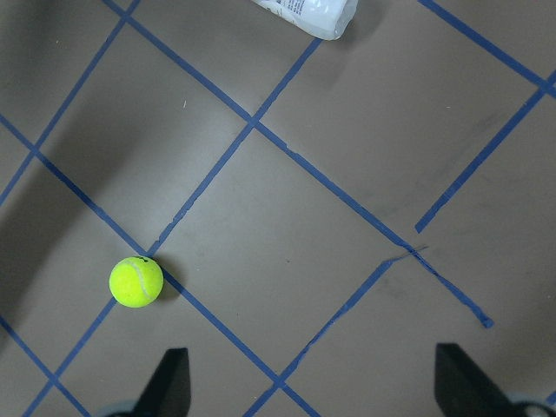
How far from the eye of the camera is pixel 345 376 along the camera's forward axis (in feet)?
1.662

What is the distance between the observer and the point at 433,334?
48.3 centimetres

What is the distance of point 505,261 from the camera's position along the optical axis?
1.525 ft

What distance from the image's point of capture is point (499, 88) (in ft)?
1.512

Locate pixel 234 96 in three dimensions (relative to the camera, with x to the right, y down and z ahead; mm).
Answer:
(-59, -148, 529)

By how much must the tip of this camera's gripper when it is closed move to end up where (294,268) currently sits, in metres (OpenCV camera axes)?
(0.007, 0.018, 0.357)

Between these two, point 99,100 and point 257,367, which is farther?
point 99,100

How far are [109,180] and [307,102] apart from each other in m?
0.298

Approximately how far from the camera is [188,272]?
21.62 inches

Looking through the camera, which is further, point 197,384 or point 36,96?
point 36,96

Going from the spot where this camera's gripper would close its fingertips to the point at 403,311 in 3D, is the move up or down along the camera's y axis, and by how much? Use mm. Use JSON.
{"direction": "down", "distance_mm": 66}

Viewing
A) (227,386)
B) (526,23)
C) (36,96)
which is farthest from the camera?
(36,96)

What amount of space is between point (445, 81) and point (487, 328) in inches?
11.59

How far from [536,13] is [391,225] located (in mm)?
288

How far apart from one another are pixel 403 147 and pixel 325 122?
10.0 cm

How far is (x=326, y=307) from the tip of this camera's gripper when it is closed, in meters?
0.358

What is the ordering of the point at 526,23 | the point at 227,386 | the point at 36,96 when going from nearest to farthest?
the point at 526,23, the point at 227,386, the point at 36,96

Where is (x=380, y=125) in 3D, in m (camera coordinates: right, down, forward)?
(0.124, -0.103, 0.490)

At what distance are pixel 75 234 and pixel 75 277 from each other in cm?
6.4

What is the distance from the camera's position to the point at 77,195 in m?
0.584

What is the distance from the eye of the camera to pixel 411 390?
49.0 centimetres

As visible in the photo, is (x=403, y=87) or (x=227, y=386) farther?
(x=227, y=386)

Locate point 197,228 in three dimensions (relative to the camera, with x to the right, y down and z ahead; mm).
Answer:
(-110, 26, 544)

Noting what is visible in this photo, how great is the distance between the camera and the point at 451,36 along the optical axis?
1.543ft

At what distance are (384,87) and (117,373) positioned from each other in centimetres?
53.1

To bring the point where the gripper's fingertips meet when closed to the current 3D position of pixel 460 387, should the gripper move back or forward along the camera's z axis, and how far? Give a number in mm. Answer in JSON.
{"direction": "back", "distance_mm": 36}

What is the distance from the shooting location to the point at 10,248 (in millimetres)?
611
